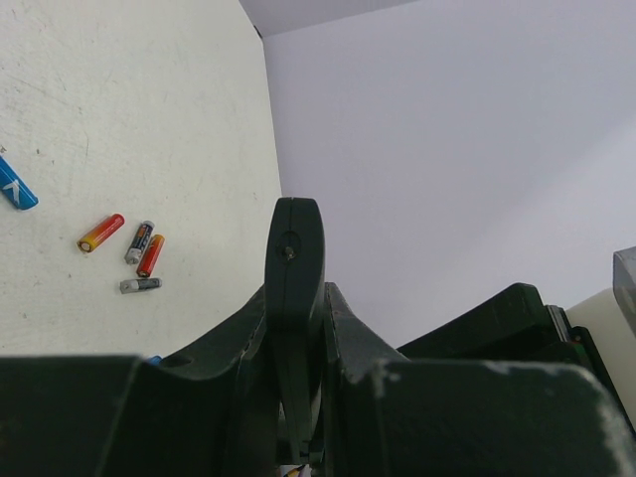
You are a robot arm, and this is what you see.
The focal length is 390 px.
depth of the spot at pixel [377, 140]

83.8 cm

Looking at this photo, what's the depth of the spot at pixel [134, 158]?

33.8 cm

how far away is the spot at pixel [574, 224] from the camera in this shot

75.2 cm

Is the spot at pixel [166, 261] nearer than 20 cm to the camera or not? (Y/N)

N

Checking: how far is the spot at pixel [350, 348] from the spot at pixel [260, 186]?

63.5 cm

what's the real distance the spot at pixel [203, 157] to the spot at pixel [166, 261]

16.6 cm

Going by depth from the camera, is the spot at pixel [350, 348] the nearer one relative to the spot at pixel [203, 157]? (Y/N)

Y

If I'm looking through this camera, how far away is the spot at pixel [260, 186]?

69.7 cm

